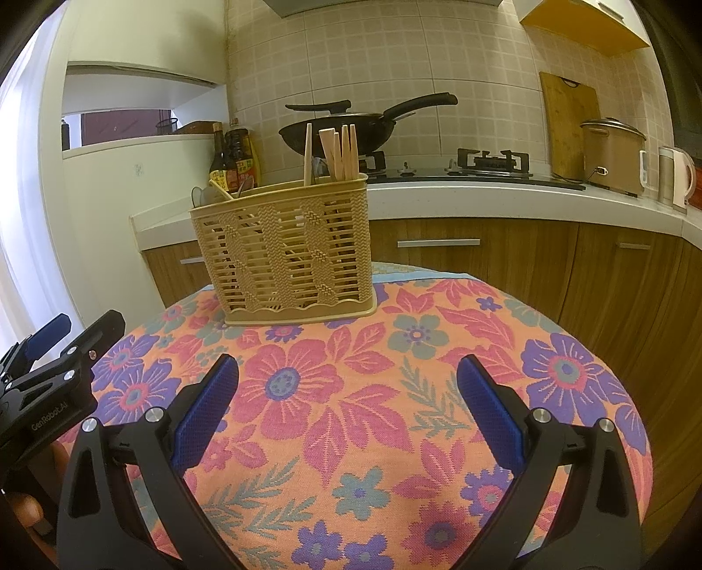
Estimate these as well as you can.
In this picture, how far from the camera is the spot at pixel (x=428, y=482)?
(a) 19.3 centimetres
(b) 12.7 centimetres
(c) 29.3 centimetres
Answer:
b
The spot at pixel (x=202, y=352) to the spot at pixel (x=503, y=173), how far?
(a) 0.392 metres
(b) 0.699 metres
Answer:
b
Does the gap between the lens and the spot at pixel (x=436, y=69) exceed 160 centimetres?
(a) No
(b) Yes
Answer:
a
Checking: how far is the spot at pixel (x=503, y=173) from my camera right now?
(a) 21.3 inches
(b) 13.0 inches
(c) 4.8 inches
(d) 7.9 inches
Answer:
a
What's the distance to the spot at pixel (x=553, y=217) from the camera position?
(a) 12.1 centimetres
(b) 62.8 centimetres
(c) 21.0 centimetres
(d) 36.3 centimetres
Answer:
d
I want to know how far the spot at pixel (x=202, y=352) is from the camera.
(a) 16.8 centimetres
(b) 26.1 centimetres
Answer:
b
